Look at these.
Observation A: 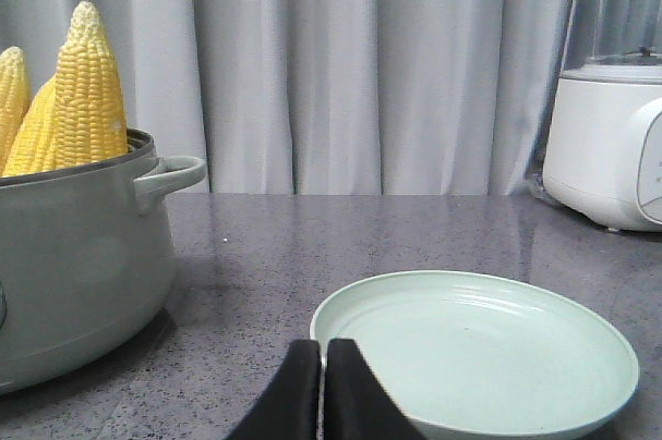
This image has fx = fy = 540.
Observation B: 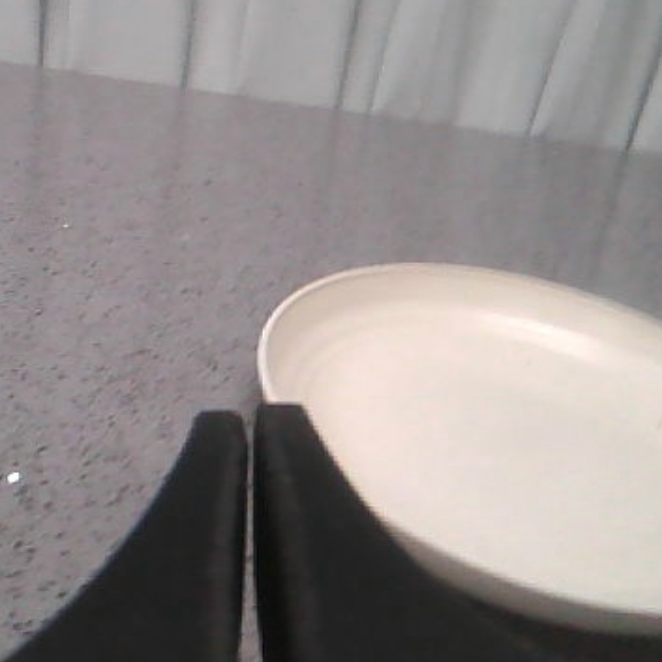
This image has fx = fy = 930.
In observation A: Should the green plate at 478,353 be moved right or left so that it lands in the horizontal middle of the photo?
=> left
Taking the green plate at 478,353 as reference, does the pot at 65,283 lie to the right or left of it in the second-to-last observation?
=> left
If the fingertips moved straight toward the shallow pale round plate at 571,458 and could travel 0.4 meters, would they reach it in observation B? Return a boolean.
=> true
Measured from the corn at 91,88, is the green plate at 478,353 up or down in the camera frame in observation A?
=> down
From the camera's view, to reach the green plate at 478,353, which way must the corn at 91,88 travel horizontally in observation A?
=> right
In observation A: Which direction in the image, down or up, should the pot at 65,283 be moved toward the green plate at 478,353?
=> down
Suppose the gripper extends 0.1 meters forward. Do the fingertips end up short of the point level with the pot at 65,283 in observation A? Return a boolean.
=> true
